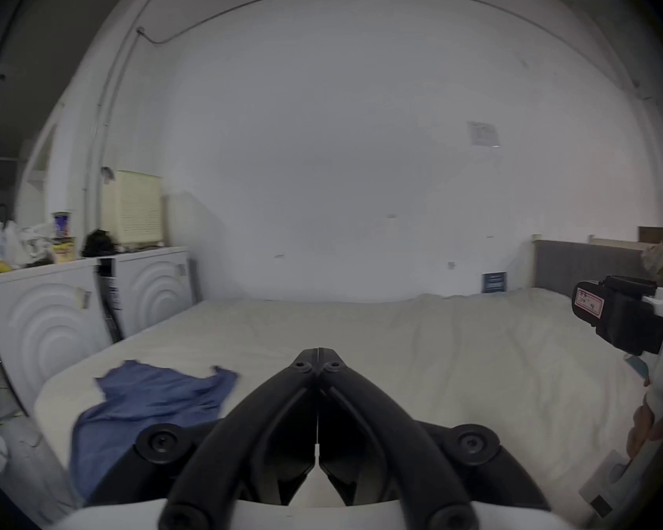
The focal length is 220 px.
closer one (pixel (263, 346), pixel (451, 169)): Pixel (263, 346)
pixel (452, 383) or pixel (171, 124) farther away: Pixel (171, 124)
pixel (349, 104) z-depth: 43.0 inches
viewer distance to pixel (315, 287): 50.0 inches
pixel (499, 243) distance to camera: 43.7 inches
